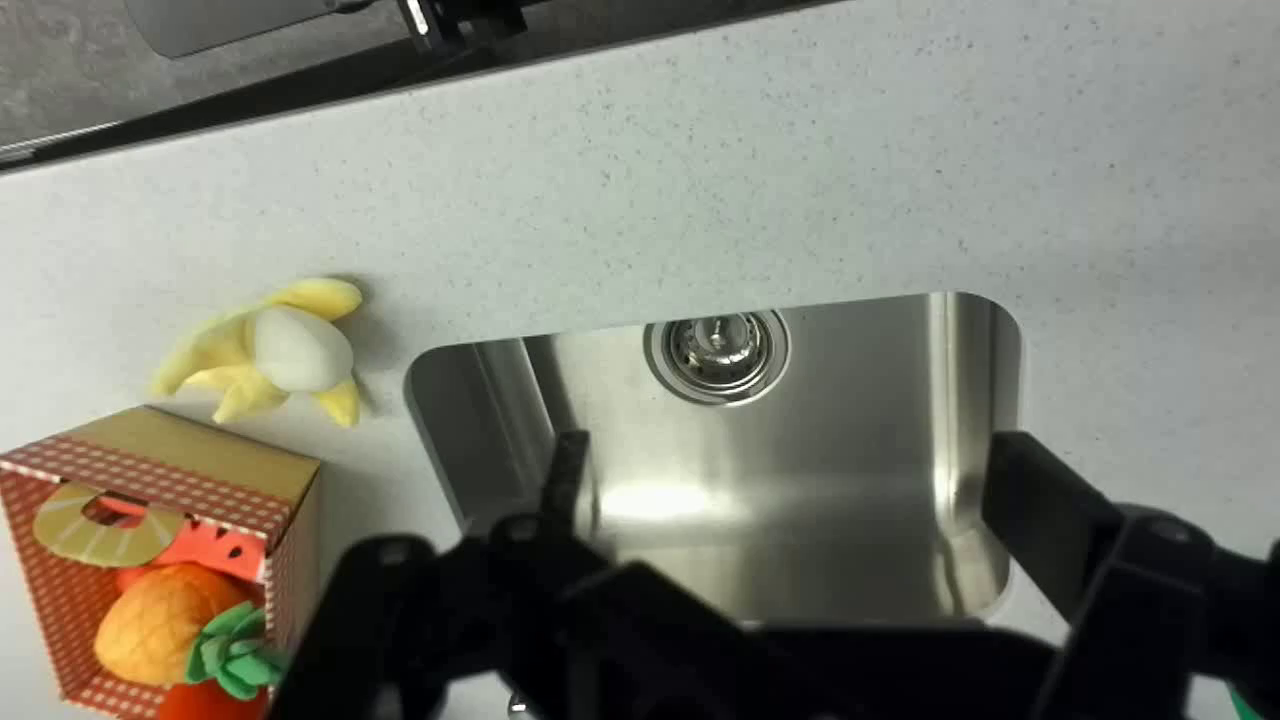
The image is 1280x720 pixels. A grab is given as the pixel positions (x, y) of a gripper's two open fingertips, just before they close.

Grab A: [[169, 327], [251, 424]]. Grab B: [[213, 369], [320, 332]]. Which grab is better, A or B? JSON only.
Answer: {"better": "A", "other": "slips"}

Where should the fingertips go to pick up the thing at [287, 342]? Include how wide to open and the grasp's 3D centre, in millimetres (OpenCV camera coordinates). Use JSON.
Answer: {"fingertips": [[209, 297], [318, 402]], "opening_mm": 84, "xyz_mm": [-224, -6, 434]}

